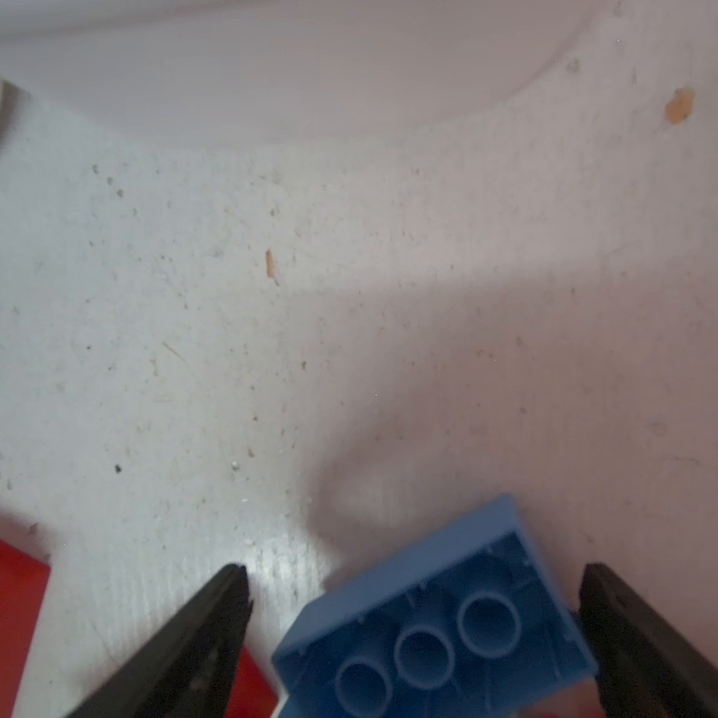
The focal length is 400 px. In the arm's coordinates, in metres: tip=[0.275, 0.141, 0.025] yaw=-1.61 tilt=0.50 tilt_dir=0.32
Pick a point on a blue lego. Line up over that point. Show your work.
Blue lego: pixel (450, 634)
Where the gripper would land: (405, 586)
Gap right in the picture ~ 0.011 m
Gap up in the picture ~ -0.003 m
Picture right, in the arm's axes = (cos(yaw), sin(yaw)) = (cos(-1.61), sin(-1.61)) = (-0.039, -0.999)
Picture up, in the arm's axes = (-sin(yaw), cos(yaw)) = (0.999, -0.039)
Move = gap right * picture right + gap up * picture up = 0.011 * (-0.039, -0.999) + (-0.003) * (0.999, -0.039) = (-0.003, -0.011) m
New position = tip + move = (0.275, 0.141) + (-0.003, -0.011) = (0.272, 0.130) m
Length of the move = sqrt((-0.003)**2 + (-0.011)**2) = 0.011 m
Lined up already (within 0.02 m)? 0.011 < 0.02, so yes
